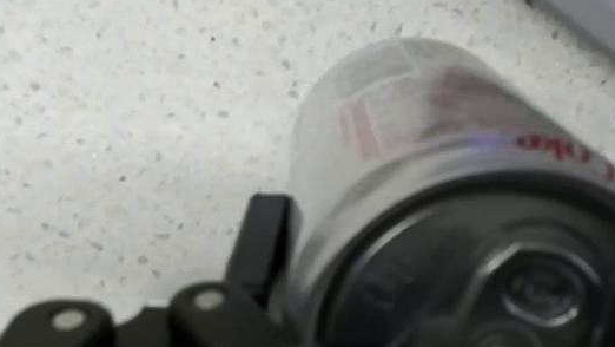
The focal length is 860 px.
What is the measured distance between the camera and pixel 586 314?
0.118m

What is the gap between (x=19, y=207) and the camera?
259 mm

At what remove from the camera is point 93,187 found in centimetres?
25.7

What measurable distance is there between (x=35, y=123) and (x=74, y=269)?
0.156ft

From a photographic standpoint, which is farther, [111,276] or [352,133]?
[111,276]

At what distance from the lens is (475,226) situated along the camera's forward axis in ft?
0.375

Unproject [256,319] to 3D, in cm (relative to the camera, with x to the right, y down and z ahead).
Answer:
(-0.7, 2.0, 11.9)

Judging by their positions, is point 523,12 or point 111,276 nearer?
point 523,12

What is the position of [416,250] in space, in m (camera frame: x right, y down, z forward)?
(0.014, 0.010, 0.114)

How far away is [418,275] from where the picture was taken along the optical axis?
0.378ft

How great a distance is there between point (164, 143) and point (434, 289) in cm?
15.1

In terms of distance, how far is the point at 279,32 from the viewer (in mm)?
243

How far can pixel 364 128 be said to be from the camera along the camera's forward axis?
0.141 metres

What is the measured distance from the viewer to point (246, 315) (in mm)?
119

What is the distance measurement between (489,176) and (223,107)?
14.6 cm

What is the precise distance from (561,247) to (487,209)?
0.011 m

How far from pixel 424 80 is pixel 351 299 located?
0.057m

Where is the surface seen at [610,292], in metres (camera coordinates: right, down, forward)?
(0.041, 0.016, 0.118)

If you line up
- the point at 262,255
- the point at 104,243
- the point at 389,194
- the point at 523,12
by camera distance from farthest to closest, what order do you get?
the point at 104,243 > the point at 523,12 > the point at 262,255 > the point at 389,194

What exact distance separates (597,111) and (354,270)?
0.160 m

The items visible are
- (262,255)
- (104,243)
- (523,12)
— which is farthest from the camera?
(104,243)

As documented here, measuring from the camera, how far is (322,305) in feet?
0.378

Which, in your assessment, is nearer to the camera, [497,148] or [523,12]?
[497,148]
